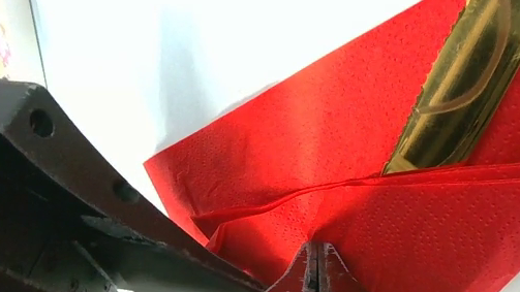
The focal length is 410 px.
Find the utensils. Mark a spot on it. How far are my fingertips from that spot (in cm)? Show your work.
Where the fingertips would meet: pixel (318, 250), depth ≈ 14.9 cm
Utensils: pixel (472, 68), depth ≈ 9.3 cm
Forward = object depth - fingertip depth = 9.3 - 14.9 = -5.6 cm
Right of the fingertips ≈ 3.6 cm
Down from the fingertips ≈ -4.8 cm
Distance = √(forward² + right² + down²) = √((-5.6)² + 3.6² + (-4.8)²) = 8.2 cm
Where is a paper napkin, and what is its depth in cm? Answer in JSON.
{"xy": [328, 150], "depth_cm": 13.2}
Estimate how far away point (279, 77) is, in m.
0.13
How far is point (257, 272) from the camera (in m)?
0.17
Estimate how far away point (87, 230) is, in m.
0.13
